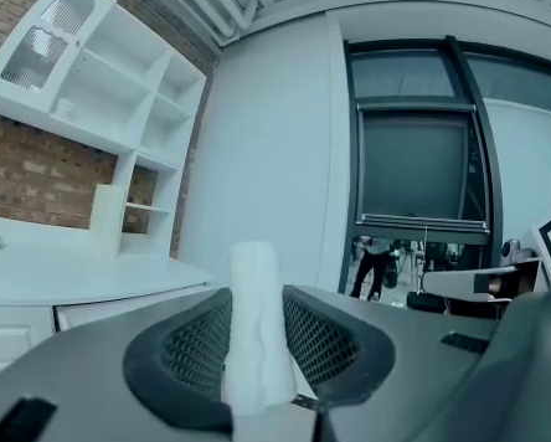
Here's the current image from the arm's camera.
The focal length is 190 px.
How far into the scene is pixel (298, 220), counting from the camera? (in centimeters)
Approximately 96.5 centimeters.
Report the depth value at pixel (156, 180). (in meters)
Roughly 0.963 meters from the viewpoint.
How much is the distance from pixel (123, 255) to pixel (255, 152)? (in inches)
I'd say 36.1 inches.
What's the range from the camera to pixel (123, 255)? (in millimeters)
Around 694 millimeters.
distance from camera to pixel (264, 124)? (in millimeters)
Approximately 1084 millimeters.
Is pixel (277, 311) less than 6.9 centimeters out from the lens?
no
